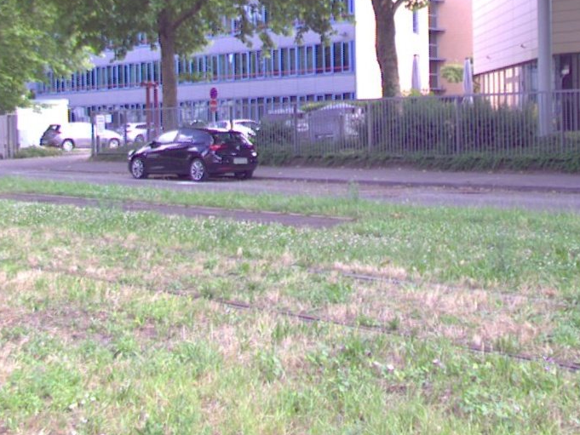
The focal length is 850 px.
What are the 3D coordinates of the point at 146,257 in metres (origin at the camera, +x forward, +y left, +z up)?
(9.22, 1.49, -0.39)

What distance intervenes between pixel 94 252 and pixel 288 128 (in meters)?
19.6

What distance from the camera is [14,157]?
39.7 m

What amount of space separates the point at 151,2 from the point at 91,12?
3.15 metres

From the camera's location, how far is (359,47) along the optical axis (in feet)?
173

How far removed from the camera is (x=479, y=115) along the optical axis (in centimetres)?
2267

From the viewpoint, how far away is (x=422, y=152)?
941 inches

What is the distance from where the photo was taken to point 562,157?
20012 millimetres

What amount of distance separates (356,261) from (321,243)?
139 centimetres

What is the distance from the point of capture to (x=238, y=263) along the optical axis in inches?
339

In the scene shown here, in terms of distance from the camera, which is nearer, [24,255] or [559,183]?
[24,255]

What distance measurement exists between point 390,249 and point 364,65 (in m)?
45.6

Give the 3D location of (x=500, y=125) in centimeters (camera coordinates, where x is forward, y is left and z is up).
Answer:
(2223, -564, 237)

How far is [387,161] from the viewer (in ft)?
78.6

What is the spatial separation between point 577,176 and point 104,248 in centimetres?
1330

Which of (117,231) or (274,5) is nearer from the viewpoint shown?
(117,231)

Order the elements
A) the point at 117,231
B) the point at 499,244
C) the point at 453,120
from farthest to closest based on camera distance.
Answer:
the point at 453,120
the point at 117,231
the point at 499,244

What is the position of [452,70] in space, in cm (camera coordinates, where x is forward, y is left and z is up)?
(4924, -969, 844)

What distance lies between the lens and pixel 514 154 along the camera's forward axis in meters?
21.2

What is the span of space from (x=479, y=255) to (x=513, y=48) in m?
26.5

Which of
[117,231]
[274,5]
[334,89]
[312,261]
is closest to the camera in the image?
[312,261]

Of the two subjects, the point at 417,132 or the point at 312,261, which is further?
the point at 417,132

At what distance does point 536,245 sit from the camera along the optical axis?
29.8ft
